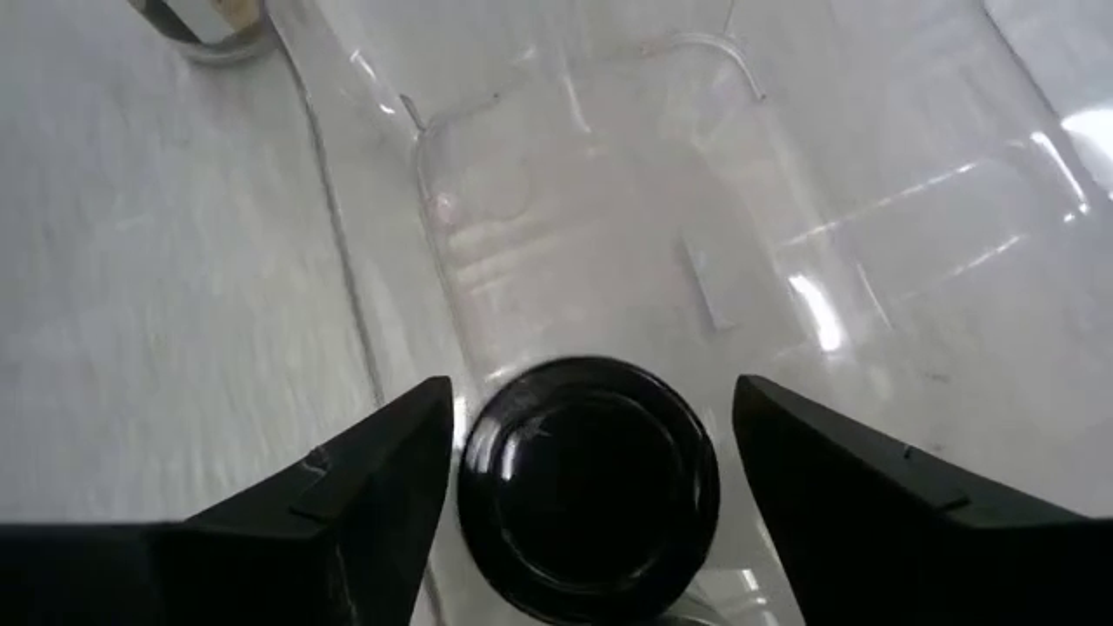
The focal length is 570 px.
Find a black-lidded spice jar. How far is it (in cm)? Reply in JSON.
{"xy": [590, 487], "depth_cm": 10.0}
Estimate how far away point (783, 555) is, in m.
0.091
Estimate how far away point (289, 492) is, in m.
0.063
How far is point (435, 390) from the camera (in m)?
0.098
